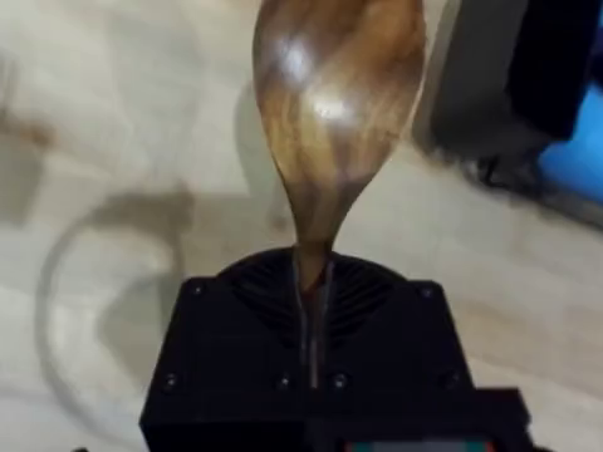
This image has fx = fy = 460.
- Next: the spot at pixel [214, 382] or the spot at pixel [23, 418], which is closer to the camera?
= spot at pixel [214, 382]
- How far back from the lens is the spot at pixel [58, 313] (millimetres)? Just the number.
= 305
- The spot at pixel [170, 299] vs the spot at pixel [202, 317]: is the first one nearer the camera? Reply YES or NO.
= NO
